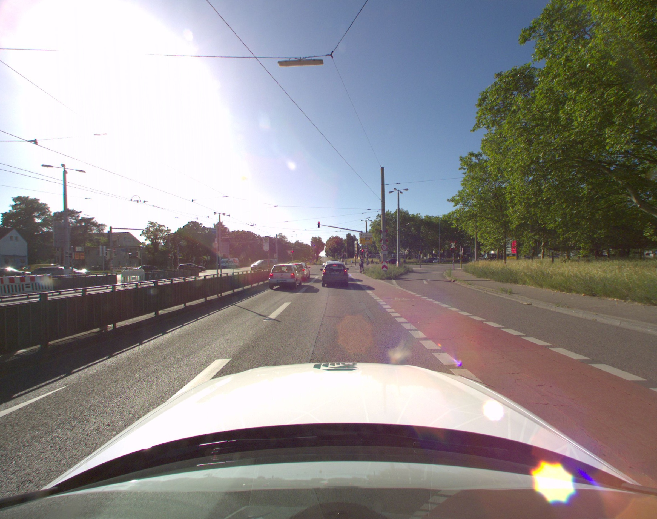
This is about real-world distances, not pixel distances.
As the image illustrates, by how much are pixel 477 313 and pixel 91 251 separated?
9903 centimetres

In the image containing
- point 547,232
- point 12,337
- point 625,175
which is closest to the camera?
point 12,337

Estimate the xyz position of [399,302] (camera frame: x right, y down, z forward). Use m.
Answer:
(2.68, 1.58, 9.91)

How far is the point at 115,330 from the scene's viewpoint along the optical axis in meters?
5.86

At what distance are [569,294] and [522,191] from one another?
43.3 ft

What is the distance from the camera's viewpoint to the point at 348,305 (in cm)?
938

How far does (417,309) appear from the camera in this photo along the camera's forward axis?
27.4 ft

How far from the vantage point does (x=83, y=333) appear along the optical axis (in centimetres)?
555

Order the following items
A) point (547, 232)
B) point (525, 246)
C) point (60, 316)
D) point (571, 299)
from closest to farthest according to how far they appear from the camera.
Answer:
point (60, 316) < point (571, 299) < point (525, 246) < point (547, 232)

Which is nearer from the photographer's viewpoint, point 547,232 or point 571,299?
point 571,299

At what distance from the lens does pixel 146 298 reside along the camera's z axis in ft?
23.3

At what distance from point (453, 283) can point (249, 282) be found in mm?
13379

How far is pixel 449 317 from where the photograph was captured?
717 cm

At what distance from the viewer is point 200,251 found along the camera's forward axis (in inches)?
2959

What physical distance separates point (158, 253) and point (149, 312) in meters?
66.3

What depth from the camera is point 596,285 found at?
9.46m

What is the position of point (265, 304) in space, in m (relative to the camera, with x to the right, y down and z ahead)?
(-2.33, 1.64, 9.87)

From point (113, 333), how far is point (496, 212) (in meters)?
35.9

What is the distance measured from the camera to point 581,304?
824cm

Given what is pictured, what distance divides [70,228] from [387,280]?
1363 inches

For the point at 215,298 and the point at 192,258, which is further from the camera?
the point at 192,258

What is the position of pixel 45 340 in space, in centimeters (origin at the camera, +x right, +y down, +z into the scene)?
(-486, 137, 462)
